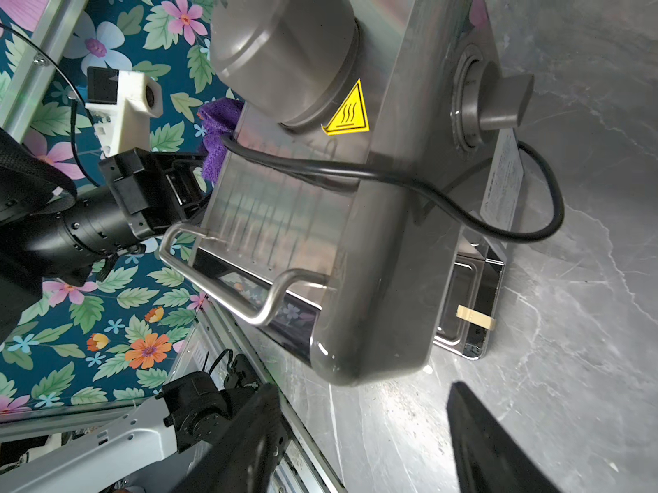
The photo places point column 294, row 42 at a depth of 0.125 metres.
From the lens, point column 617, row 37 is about 0.288 metres away.
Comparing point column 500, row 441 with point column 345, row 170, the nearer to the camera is point column 500, row 441.
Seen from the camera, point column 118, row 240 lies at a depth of 0.269 metres.
